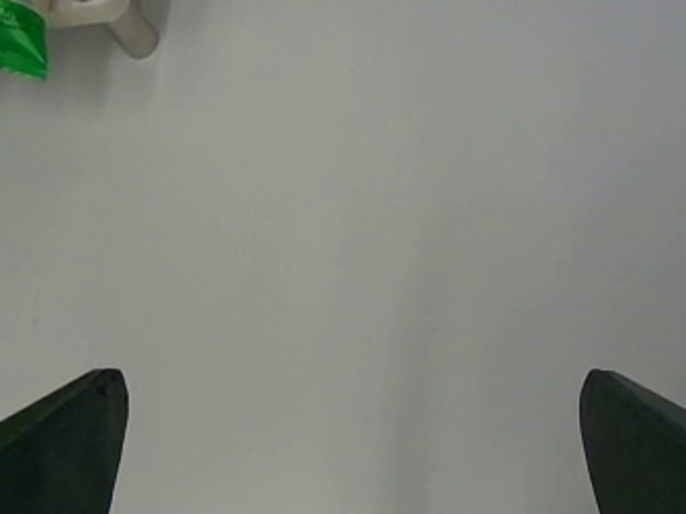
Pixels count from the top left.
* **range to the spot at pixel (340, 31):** 497 mm
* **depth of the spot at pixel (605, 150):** 423 mm
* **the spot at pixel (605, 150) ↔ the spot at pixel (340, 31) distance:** 178 mm
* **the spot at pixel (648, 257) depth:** 398 mm
